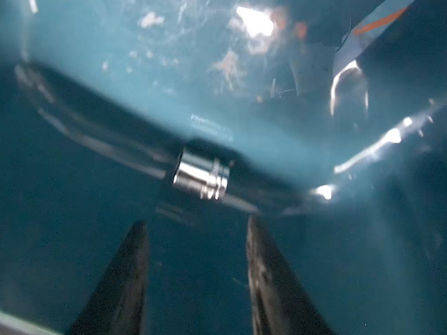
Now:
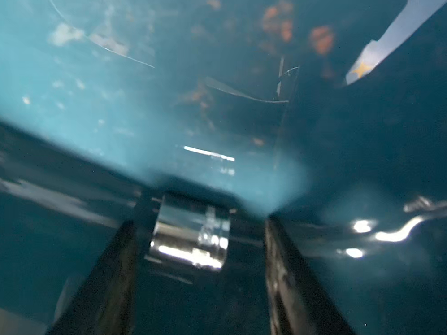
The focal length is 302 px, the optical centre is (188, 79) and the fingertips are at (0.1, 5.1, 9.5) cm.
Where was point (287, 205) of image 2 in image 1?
[269, 162]
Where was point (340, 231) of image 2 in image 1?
[305, 194]
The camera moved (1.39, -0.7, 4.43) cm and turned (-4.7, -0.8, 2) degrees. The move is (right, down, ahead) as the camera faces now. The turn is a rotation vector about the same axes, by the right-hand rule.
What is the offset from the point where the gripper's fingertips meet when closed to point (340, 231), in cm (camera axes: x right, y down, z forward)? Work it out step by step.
Match in image 1: (305, 194)
Lens distortion: small
Corrected for the turn = (305, 194) rotated by (4.7, 0.8, -2) degrees = (310, 163)
Shift in y = 163 - 231 = -68 px
Pixels from centre = 163 - 79 = 84 px
Depth = (focal length * move down - pixels from centre * move ahead) / shift = (302 * (-0.7) - 84 * 4.43) / (-68) = (-211.4 - 372.12) / (-68) = -583.52 / (-68) = 8.6 cm
Right of the camera ≈ 4.3 cm
Down from the camera ≈ 4.0 cm
Offset = (right, down, depth) - fingertips = (4.3, 4.0, 8.6) - (0.1, 5.1, 9.5) = (4.2, -1.1, -0.9) cm
Between the fingers? maybe
